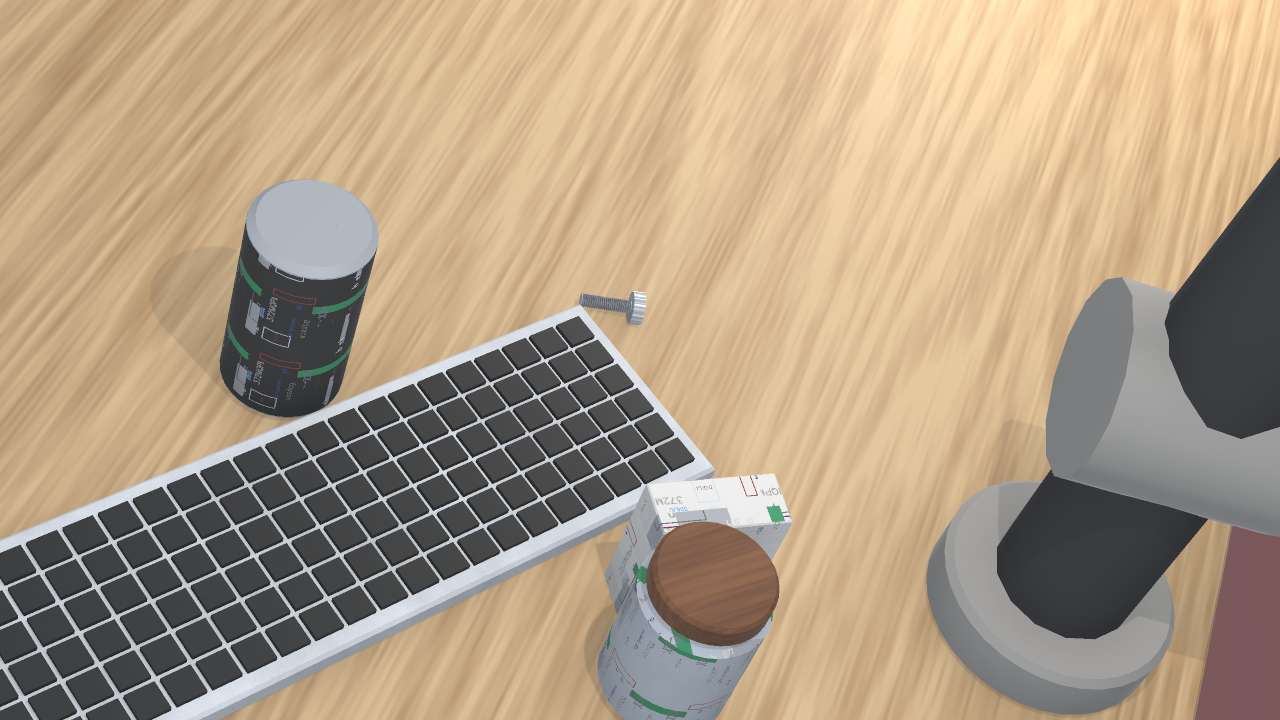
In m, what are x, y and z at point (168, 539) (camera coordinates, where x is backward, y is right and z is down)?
(-1.029, -0.231, 0.088)

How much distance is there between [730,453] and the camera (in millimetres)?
1183

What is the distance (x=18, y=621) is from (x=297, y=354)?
192mm

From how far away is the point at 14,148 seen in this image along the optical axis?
1.182 meters

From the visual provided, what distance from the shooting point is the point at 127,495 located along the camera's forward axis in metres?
1.042

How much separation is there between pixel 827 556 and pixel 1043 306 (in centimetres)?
27.1

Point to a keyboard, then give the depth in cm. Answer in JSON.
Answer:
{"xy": [330, 530], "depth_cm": 105.8}

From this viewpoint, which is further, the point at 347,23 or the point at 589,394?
the point at 347,23

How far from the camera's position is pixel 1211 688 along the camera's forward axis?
234.0 centimetres

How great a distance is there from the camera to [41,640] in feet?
3.205

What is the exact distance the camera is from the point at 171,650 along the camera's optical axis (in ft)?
3.254

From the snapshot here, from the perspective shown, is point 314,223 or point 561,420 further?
point 561,420

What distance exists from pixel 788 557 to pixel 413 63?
15.90 inches

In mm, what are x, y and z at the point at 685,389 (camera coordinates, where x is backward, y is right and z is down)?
(-1204, 26, 17)

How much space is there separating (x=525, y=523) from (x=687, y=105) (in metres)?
0.374

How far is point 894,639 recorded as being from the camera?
44.54 inches

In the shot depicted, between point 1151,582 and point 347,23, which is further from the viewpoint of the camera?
point 347,23

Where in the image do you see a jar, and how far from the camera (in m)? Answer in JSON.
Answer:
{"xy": [689, 625], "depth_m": 0.981}

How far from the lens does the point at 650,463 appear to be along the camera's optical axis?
1140 mm
